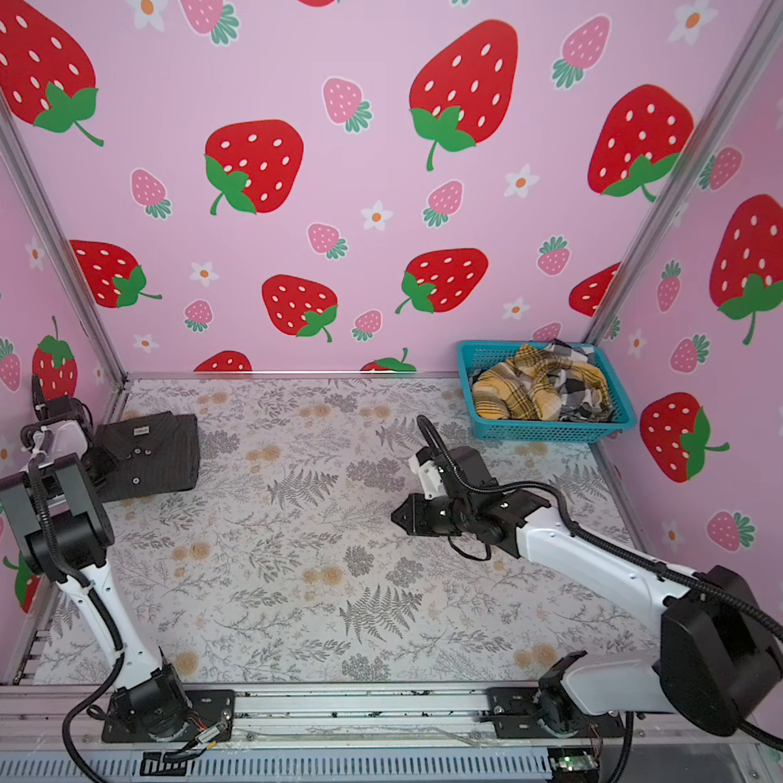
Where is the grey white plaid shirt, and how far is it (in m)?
(579, 401), 1.015 m
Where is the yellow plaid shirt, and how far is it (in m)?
(519, 388), 1.056 m
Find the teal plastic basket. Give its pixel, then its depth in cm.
(490, 430), 105.5 cm
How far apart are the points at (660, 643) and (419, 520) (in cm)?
35.3
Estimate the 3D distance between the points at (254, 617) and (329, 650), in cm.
14.6
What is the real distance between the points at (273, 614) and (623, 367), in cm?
94.3
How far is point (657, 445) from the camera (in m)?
0.958
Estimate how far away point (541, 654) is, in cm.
81.4
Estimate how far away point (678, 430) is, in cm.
89.9
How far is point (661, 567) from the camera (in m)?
0.463
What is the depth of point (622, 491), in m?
1.076
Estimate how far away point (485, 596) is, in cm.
87.7
